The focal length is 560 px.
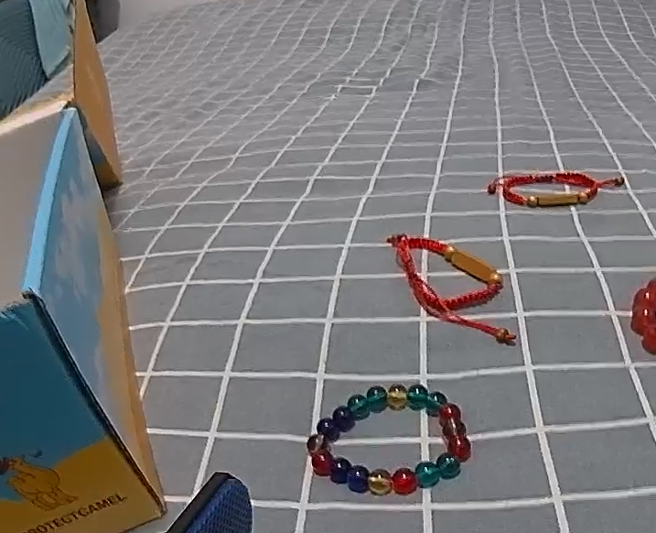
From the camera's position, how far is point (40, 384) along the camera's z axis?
166 mm

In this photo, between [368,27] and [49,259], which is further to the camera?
[368,27]

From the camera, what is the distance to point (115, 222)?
45.1 cm

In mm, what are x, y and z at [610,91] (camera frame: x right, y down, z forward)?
(335, -227, 610)

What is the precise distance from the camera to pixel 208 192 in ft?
1.55

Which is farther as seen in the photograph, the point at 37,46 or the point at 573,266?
the point at 37,46

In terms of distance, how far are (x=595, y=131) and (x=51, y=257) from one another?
1.599 ft

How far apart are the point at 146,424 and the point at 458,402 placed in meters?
0.15

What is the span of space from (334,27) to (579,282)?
2.771ft

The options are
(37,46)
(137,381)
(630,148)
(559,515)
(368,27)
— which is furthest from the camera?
(37,46)

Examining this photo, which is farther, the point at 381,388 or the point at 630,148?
the point at 630,148

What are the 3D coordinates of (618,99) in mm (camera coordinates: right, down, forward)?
(329, -208, 581)

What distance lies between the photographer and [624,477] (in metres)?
0.18

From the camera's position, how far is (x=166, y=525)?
0.21 meters

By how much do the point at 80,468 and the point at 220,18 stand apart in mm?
1129

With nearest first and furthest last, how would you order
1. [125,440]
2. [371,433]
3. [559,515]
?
1. [559,515]
2. [125,440]
3. [371,433]

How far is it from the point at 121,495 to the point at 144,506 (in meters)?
0.01

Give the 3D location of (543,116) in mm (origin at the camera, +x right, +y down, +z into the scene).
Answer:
(216, -161, 543)

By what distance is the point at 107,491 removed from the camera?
0.20 m

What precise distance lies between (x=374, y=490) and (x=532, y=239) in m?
0.20

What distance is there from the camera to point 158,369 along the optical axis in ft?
0.97

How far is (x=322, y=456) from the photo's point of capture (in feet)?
0.73

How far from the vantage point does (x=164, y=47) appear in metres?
1.07
